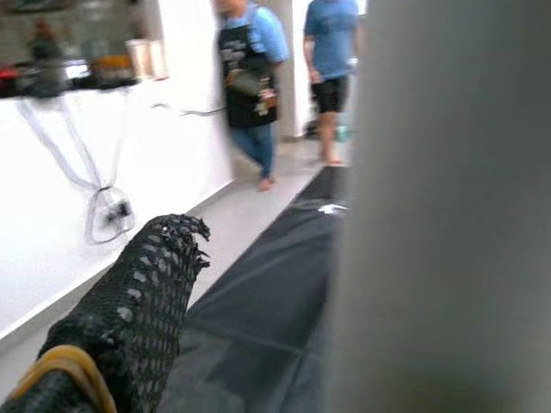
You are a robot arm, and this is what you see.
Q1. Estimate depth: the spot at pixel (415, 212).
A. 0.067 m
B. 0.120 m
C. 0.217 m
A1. A.

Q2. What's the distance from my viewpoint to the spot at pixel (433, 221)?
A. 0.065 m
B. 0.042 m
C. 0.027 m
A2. A.

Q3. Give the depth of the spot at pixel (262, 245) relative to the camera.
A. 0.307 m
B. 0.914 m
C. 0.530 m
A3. C.

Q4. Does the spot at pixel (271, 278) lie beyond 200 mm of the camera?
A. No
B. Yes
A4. B.

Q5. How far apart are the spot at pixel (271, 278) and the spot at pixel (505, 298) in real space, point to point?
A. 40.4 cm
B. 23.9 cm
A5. A.

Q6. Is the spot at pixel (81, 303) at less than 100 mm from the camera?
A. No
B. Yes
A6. B.

